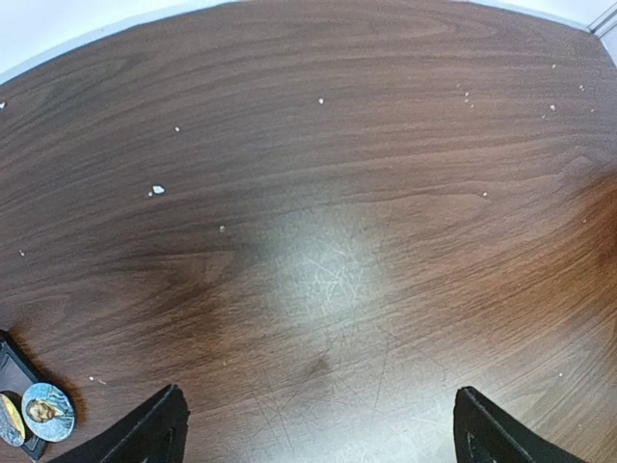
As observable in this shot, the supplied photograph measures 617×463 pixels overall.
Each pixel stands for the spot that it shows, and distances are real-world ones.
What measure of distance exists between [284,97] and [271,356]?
18.7 cm

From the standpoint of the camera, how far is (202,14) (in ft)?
0.772

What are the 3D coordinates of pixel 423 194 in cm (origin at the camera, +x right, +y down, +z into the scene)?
(8.1, -3.6, 23.6)

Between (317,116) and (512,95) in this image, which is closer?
(317,116)

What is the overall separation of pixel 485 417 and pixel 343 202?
0.568ft

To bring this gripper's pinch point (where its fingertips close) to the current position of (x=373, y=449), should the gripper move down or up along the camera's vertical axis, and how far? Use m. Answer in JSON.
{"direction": "down", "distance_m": 0.096}

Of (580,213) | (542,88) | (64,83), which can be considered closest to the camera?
(64,83)

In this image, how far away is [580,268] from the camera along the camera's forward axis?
256 mm

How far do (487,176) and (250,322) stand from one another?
0.736 feet

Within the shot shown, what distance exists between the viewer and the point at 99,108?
20.7 centimetres

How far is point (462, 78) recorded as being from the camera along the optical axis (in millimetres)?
267

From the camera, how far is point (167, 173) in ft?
0.682

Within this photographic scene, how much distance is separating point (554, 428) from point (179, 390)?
33.7cm

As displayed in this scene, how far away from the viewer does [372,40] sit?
256 millimetres

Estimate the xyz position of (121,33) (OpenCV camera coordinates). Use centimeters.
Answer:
(-18.0, -19.2, 22.1)

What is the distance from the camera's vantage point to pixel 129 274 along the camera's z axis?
193mm

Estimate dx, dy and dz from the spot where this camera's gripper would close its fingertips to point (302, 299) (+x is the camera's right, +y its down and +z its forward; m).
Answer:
(-0.011, -0.015, 0.116)

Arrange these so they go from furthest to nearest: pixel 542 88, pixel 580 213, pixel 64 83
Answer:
pixel 542 88 > pixel 580 213 > pixel 64 83

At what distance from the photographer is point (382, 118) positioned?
242mm

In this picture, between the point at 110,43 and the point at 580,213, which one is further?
the point at 580,213

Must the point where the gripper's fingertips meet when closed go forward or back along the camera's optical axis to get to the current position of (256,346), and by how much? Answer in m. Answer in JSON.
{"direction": "forward", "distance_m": 0.106}

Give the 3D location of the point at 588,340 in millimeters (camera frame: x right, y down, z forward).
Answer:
(283, 103, 245)

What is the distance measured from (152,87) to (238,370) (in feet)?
0.730

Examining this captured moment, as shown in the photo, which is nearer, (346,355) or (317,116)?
(346,355)

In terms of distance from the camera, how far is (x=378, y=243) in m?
0.224

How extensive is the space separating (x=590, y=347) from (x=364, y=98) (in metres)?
0.336

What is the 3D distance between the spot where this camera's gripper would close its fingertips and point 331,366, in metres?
0.116
